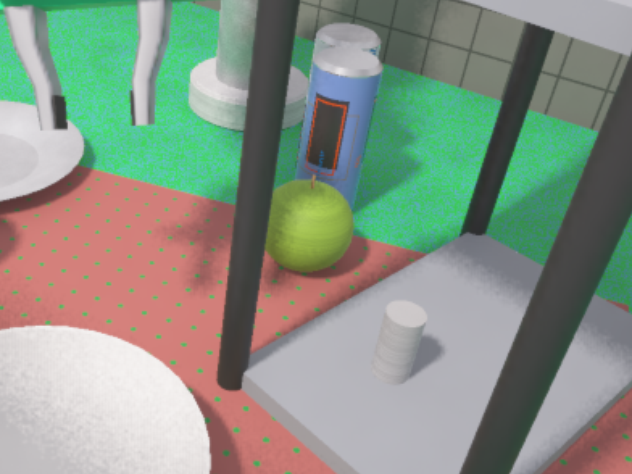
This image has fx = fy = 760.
(1) Would the cylinder at 399,342 be more than 20 cm from the camera in this shot?
Solution: Yes.
(2) For this image, determine the depth of the can at 339,118. Answer in centimeters. Just the number.
Solution: 59.0
(3) Which is closer: pixel 487,442, pixel 458,115?
Solution: pixel 487,442
